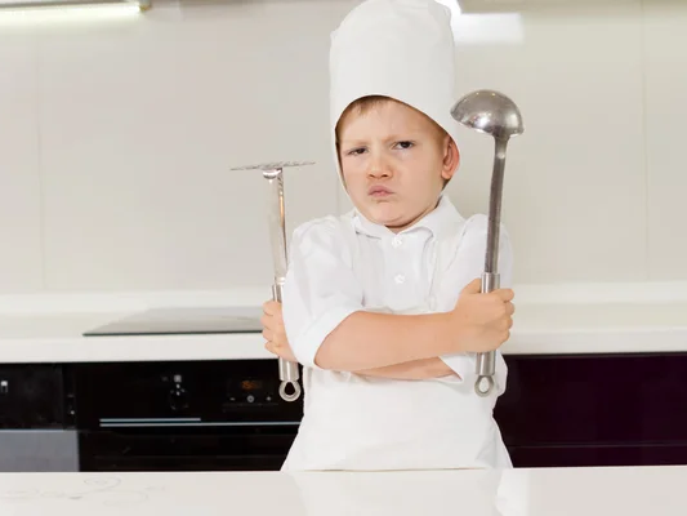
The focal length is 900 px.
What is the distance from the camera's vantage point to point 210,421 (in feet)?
4.59

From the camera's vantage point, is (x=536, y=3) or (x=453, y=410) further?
(x=536, y=3)

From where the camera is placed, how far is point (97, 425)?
141 cm

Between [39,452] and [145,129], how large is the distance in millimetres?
666

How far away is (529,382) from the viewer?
1.34m

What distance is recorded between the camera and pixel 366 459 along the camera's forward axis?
912mm

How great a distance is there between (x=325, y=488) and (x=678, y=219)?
1.24 m

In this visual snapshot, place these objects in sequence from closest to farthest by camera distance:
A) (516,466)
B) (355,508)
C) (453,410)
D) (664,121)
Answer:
(355,508) < (453,410) < (516,466) < (664,121)

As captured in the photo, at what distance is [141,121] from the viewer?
1.77 m

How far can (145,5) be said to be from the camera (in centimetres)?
174

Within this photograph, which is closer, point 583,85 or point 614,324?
point 614,324

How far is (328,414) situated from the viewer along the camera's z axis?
94 centimetres

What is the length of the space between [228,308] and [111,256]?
27 cm

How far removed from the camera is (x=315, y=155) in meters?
1.75

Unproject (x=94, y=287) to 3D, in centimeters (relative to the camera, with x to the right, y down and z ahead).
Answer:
(-50, 6, 180)

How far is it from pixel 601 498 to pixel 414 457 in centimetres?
31

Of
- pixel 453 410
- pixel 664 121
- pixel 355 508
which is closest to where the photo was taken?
pixel 355 508

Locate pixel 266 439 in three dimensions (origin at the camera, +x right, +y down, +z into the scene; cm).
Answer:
(-12, 28, 139)

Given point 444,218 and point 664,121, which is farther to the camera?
point 664,121

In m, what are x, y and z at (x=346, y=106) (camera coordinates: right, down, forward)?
(0.00, -0.16, 0.96)

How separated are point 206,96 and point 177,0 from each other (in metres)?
0.19

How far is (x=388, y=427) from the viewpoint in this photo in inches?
35.9

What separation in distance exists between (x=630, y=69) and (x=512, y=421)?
744 millimetres
